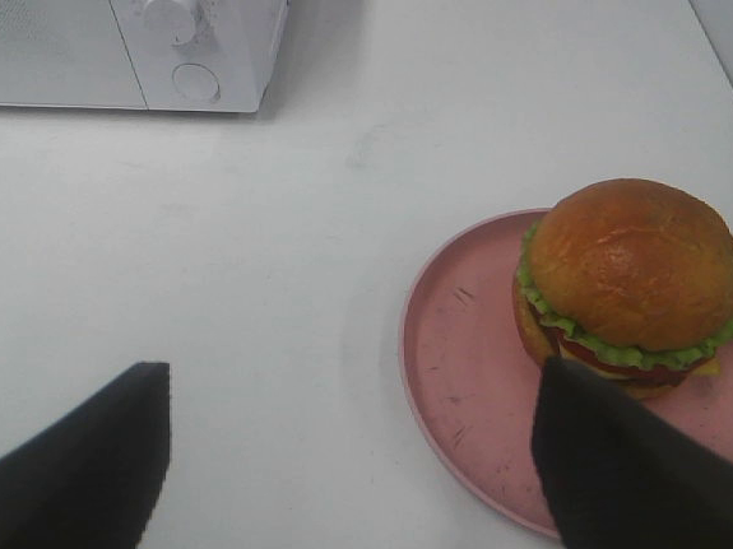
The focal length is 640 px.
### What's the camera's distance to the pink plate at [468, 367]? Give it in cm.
38.6 centimeters or so.

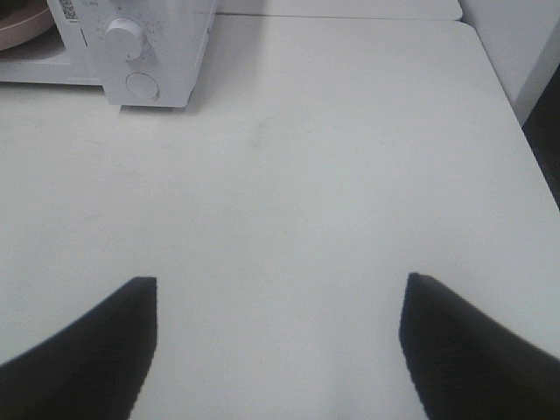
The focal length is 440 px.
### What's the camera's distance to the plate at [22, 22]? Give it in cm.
48.8 centimeters or so.

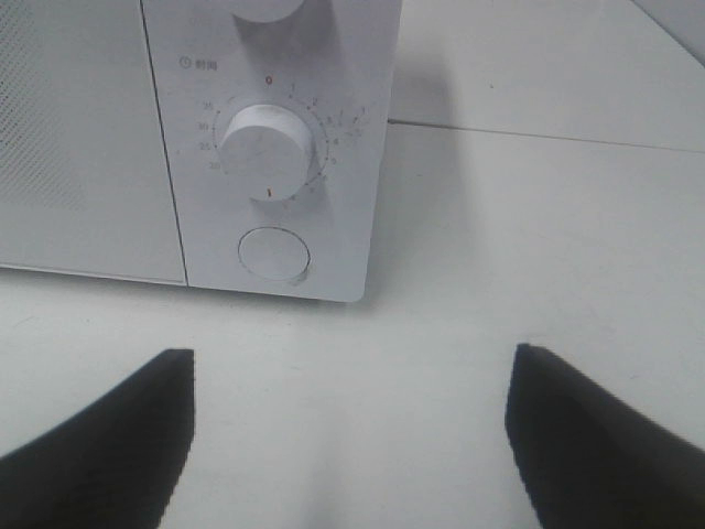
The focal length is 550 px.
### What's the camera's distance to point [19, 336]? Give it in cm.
27.9 centimeters or so.

